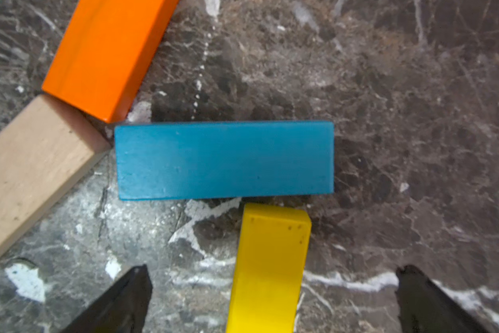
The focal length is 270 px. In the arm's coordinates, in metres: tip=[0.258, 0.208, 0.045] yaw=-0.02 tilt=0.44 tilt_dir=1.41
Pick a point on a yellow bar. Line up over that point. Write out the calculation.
Yellow bar: at (266, 283)
Going straight down, the gripper lands at: (270, 253)
Error right in the image ≈ -0.002 m
Error up in the image ≈ -0.012 m
Image right, in the arm's axes = (cos(yaw), sin(yaw)) = (cos(-0.02), sin(-0.02)) = (1.000, -0.020)
Image up, in the arm's axes = (-sin(yaw), cos(yaw)) = (0.020, 1.000)
Move = error right * image right + error up * image up = -0.002 * (1.000, -0.020) + (-0.012) * (0.020, 1.000) = (-0.002, -0.012) m
New position = tip + move = (0.258, 0.208) + (-0.002, -0.012) = (0.256, 0.196) m
Length of the move = sqrt((-0.002)^2 + (-0.012)^2) = 0.012 m
Already lined up (within 0.02 m)? 0.012 < 0.02, so yes
